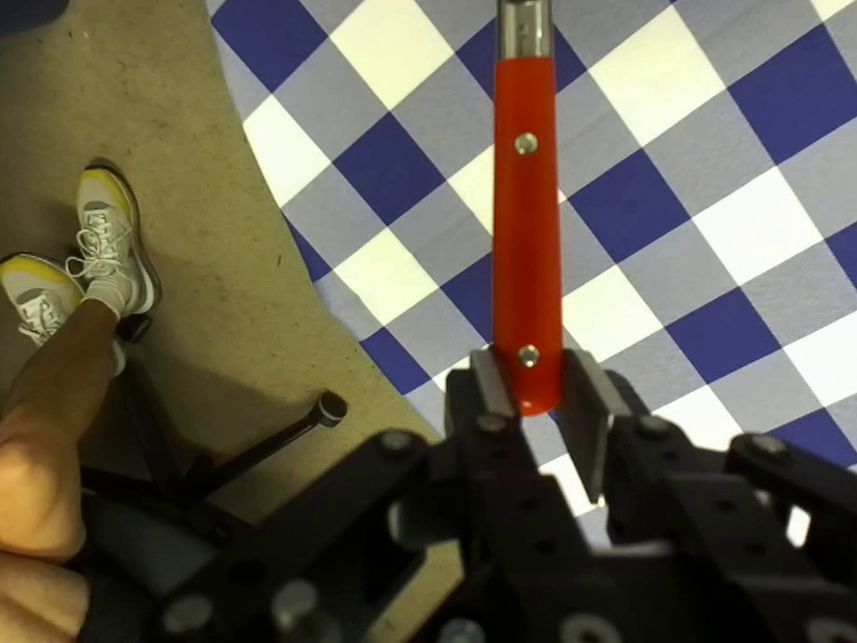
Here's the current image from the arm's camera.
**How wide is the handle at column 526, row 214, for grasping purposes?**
1.6 centimetres

